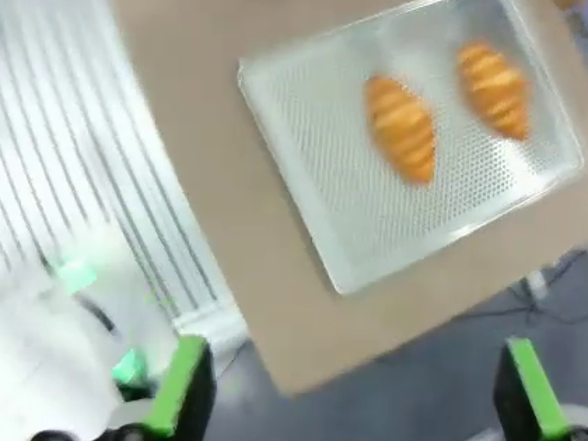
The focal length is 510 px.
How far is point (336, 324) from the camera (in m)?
0.607
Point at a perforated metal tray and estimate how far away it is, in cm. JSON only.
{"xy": [374, 223], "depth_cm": 61.6}
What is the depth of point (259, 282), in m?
0.584
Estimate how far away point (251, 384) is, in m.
1.450
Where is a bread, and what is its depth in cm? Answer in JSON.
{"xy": [402, 128], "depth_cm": 57.9}
